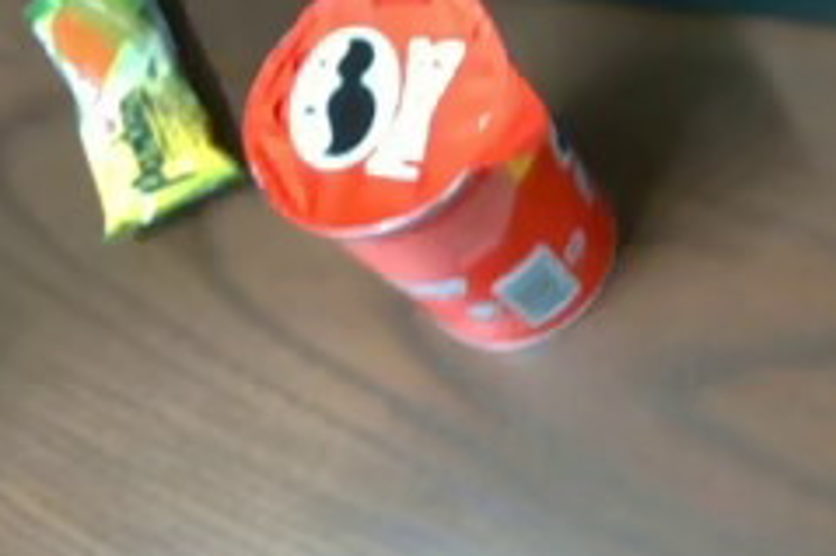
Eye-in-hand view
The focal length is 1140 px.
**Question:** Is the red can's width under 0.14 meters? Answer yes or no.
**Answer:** Yes.

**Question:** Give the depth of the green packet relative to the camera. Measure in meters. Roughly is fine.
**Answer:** Roughly 0.40 meters.

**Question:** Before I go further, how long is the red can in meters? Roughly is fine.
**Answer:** Roughly 0.11 meters.

